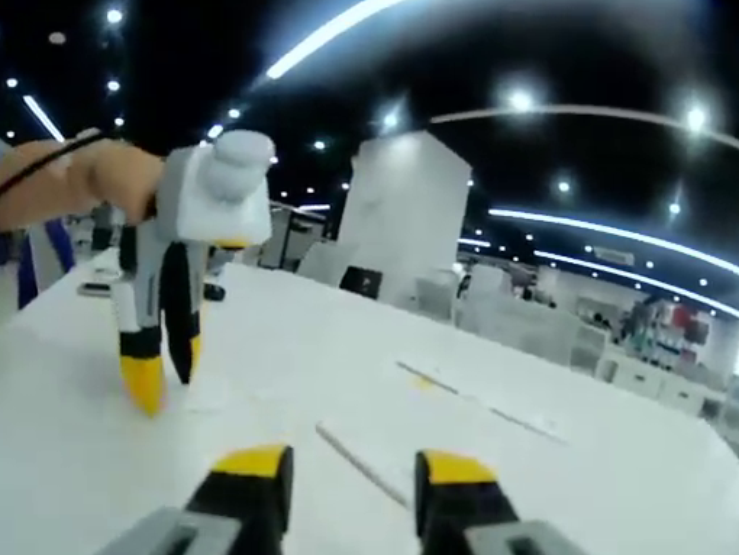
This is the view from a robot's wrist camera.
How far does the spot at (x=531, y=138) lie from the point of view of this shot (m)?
2.9 m

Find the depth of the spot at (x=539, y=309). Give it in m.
1.0 m

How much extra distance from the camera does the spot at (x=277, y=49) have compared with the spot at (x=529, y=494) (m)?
2.0 m

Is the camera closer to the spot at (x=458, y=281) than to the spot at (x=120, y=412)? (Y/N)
N

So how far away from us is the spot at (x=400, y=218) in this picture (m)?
3.1 m

